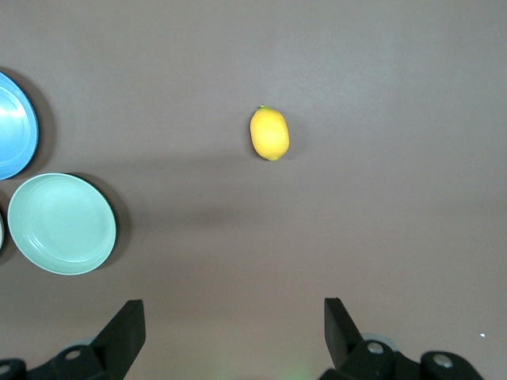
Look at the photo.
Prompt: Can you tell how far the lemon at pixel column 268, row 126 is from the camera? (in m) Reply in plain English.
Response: In camera coordinates, the lemon at pixel column 268, row 126 has a depth of 0.480 m.

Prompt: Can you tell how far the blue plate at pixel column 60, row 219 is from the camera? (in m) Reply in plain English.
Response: In camera coordinates, the blue plate at pixel column 60, row 219 has a depth of 0.573 m.

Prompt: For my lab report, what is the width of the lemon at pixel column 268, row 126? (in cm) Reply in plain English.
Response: The lemon at pixel column 268, row 126 measures 6.0 cm across.

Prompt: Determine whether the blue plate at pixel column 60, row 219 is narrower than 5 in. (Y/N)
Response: N

